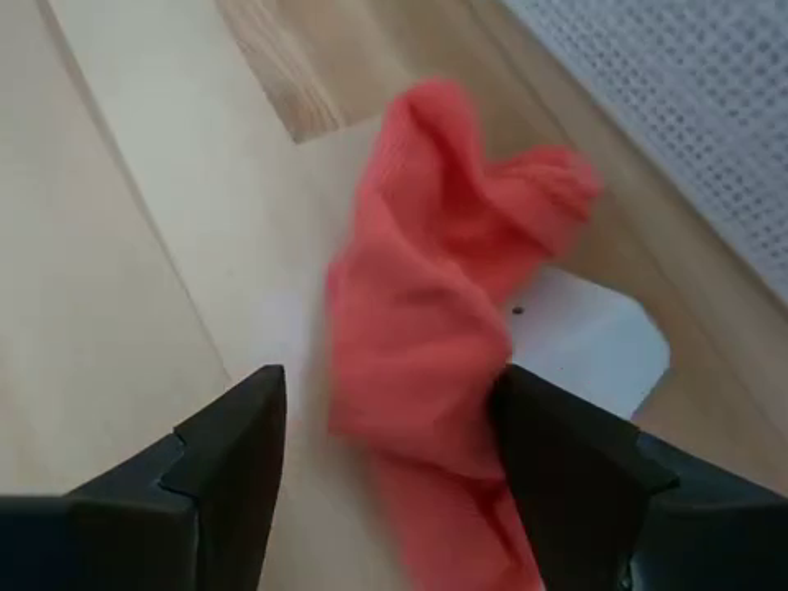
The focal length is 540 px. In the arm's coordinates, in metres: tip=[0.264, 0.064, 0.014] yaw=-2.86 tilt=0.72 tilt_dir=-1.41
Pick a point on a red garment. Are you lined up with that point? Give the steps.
Red garment: at (435, 330)
Going straight down, the gripper lands at: (387, 387)
Gap right in the image: about 0.007 m
Gap up in the image: about 0.008 m
Image right, in the arm's axes = (cos(yaw), sin(yaw)) = (cos(-2.86), sin(-2.86)) = (-0.961, -0.278)
Image up, in the arm's axes = (-sin(yaw), cos(yaw)) = (0.278, -0.961)
Move = gap right * image right + gap up * image up = 0.007 * (-0.961, -0.278) + 0.008 * (0.278, -0.961) = (-0.005, -0.010) m
Goal = tip + move = (0.264, 0.064) + (-0.005, -0.010) = (0.259, 0.054) m
Length of the move = sqrt((-0.005)^2 + (-0.010)^2) = 0.011 m
Lined up (within 0.02 m)? 0.011 < 0.02, so yes
